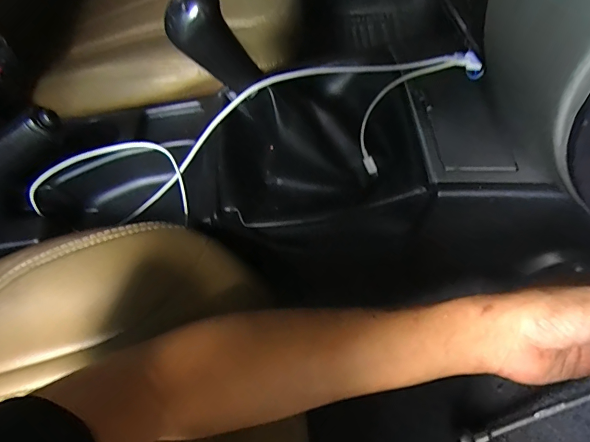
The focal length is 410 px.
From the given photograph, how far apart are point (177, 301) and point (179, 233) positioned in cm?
7.0

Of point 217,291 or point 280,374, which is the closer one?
point 280,374

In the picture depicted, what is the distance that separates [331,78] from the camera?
478 mm

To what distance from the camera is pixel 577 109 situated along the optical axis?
0.200 metres

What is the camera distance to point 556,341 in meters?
0.276

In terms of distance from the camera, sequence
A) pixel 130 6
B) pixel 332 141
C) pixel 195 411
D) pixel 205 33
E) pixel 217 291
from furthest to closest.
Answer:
pixel 130 6
pixel 332 141
pixel 217 291
pixel 205 33
pixel 195 411

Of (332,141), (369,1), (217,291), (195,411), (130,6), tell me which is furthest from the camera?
(369,1)

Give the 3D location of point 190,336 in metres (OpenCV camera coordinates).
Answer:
(-0.073, 0.082, 0.287)

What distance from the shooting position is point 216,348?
278 mm

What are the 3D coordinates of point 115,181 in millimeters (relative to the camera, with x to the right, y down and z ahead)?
(-223, -49, 505)

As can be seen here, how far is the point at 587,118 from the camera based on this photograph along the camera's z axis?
200 millimetres

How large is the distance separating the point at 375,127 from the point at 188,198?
22.8cm

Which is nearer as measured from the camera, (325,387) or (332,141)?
(325,387)

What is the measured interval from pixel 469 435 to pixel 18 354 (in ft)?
1.697

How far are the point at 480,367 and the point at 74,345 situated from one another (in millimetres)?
337

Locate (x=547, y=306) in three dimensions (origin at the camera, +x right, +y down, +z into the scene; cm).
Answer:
(17.1, 5.8, 27.6)

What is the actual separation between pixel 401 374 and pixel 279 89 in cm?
28.9

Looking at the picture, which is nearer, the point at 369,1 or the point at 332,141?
the point at 332,141

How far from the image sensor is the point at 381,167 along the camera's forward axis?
0.444 m

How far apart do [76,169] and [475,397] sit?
57.8 centimetres

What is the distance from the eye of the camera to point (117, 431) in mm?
253

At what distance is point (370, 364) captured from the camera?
0.948 feet

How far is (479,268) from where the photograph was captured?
0.446 metres
